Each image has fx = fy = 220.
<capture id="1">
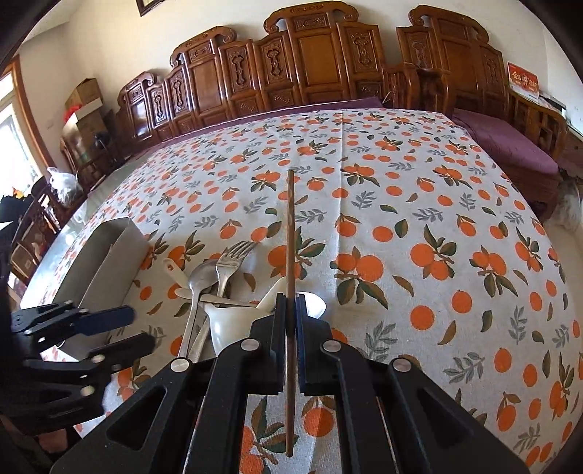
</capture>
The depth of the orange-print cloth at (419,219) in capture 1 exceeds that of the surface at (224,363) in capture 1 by 5.7in.
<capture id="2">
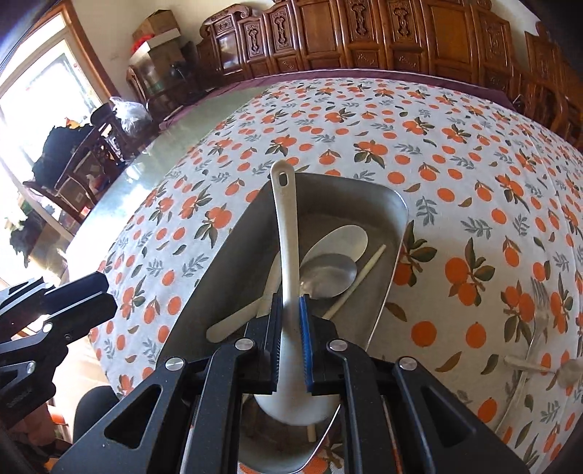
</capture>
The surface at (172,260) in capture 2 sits 10.0in from the camera.
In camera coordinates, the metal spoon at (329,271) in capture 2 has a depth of 7.0in.
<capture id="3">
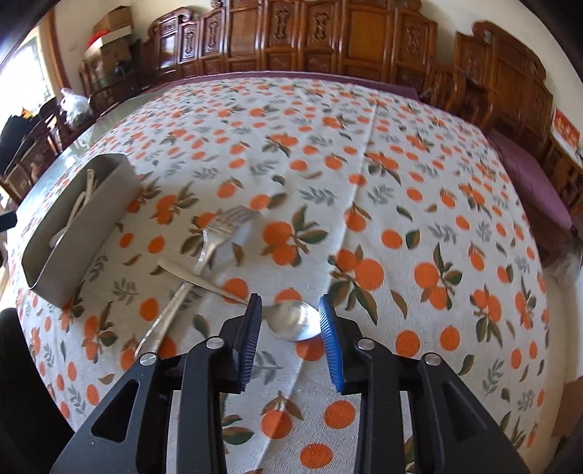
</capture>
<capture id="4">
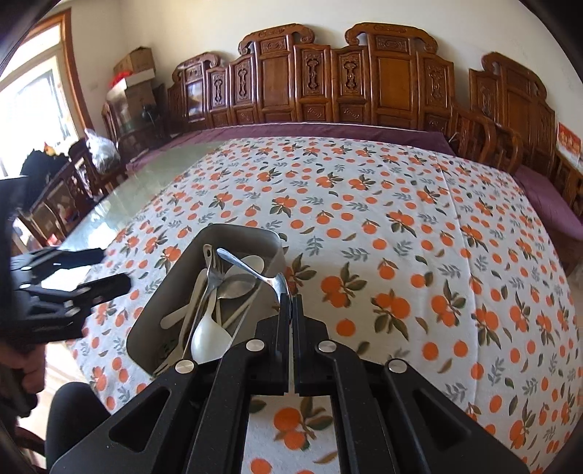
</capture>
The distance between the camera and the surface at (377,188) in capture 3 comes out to 9.0in.
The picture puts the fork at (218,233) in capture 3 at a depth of 7.2in.
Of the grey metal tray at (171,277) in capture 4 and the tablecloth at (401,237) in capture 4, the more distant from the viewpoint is the tablecloth.
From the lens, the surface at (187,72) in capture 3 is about 43.9in away.
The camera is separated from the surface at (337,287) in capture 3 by 6.6in.
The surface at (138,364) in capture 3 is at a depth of 2.3in.
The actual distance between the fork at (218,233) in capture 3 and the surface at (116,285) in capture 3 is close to 4.8in.
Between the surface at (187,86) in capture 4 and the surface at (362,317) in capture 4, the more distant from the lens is the surface at (187,86) in capture 4.
